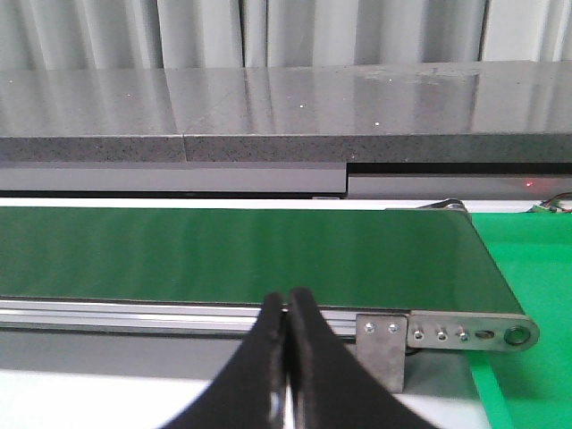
Question: how far behind the metal bracket at pixel (448, 335), depth-wise, is the surface at (230, 147)? Answer in a sentence.
Answer: Subtracting the depth of the metal bracket at pixel (448, 335) from that of the surface at (230, 147) gives 31.3 centimetres.

Question: How far into the scene is the surface at (418, 254), counting from the camera? Answer in a sentence.
Answer: In this image, the depth of the surface at (418, 254) is roughly 35.0 centimetres.

Question: does the surface at (388, 22) sit further than 50 centimetres away from the lens
Write 1 for yes and 0 for no.
Answer: 1

